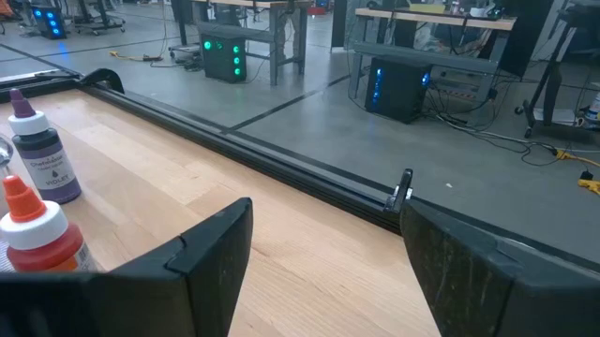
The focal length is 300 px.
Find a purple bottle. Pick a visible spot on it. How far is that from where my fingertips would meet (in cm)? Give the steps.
Where the fingertips would meet: pixel (328, 218), depth ≈ 10.9 cm
Purple bottle: pixel (42, 154), depth ≈ 29.3 cm
Ahead = object depth - fingertip depth = 29.3 - 10.9 = 18.4 cm
Right of the fingertips ≈ -26.2 cm
Down from the fingertips ≈ -3.0 cm
Distance = √(ahead² + right² + down²) = √(18.4² + (-26.2)² + (-3.0)²) = 32.2 cm
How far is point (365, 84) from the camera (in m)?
3.110
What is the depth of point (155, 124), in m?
0.495
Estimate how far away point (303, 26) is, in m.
3.373
